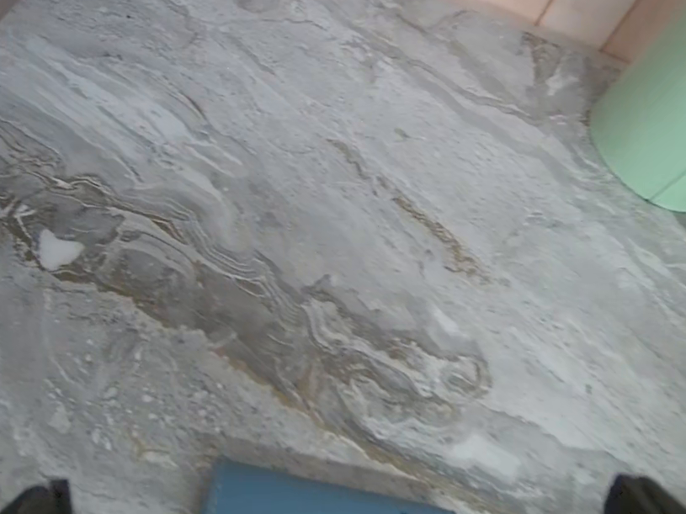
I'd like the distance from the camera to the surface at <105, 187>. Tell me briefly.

Somewhere near 29.3 centimeters.

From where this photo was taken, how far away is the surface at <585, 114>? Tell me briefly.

Roughly 41.9 centimeters from the viewpoint.

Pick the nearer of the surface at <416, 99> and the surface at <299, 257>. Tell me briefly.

The surface at <299, 257>.

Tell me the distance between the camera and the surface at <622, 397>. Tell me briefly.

Its depth is about 32.0 centimeters.

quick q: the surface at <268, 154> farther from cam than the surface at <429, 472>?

yes

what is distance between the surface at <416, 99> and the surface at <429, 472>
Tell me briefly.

21.9 centimeters or so.

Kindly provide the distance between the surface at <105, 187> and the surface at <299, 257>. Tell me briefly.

approx 10.7 centimeters

